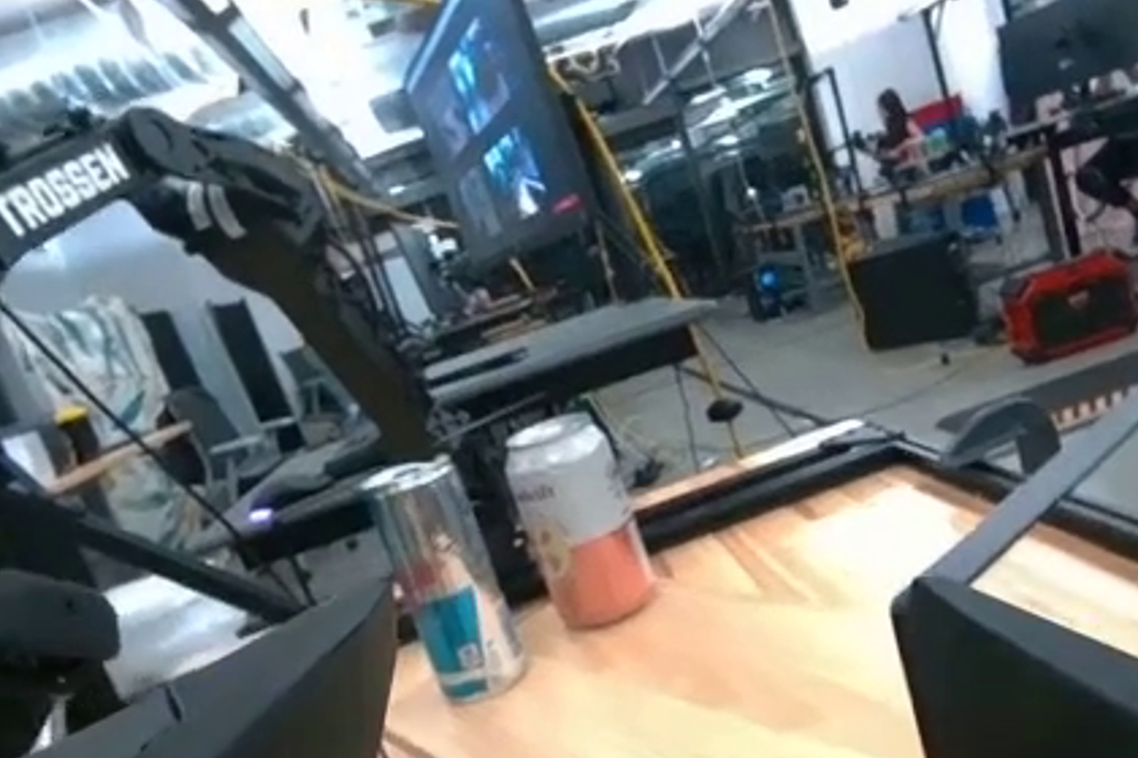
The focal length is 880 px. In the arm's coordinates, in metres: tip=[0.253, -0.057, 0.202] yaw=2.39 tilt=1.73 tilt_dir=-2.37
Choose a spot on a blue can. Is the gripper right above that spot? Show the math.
Blue can: at (443, 588)
Going straight down, the gripper lands: below the picture
Error right in the picture ≈ -0.117 m
Error up in the picture ≈ 0.355 m
Picture right, in the arm's axes = (cos(yaw), sin(yaw)) = (cos(2.39), sin(2.39)) = (-0.731, 0.683)
Picture up, in the arm's axes = (-sin(yaw), cos(yaw)) = (-0.683, -0.731)
Move = error right × picture right + error up × picture up = -0.117 × (-0.731, 0.683) + 0.355 × (-0.683, -0.731) = (-0.157, -0.339) m
Goal = tip + move = (0.253, -0.057) + (-0.157, -0.339) = (0.096, -0.396) m
Length of the move = √((-0.157)² + (-0.339)²) = 0.374 m
Lined up (within 0.02 m)? 0.374 ≥ 0.02, so no
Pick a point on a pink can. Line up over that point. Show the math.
Pink can: at (583, 521)
Going straight down, the gripper lands: below the picture
Error right in the picture ≈ -0.035 m
Error up in the picture ≈ 0.404 m
Picture right, in the arm's axes = (cos(yaw), sin(yaw)) = (cos(2.39), sin(2.39)) = (-0.731, 0.683)
Picture up, in the arm's axes = (-sin(yaw), cos(yaw)) = (-0.683, -0.731)
Move = error right × picture right + error up × picture up = -0.035 × (-0.731, 0.683) + 0.404 × (-0.683, -0.731) = (-0.250, -0.319) m
Goal = tip + move = (0.253, -0.057) + (-0.250, -0.319) = (0.003, -0.376) m
Length of the move = √((-0.250)² + (-0.319)²) = 0.405 m
Lined up already (within 0.02 m)? 0.405 ≥ 0.02, so no
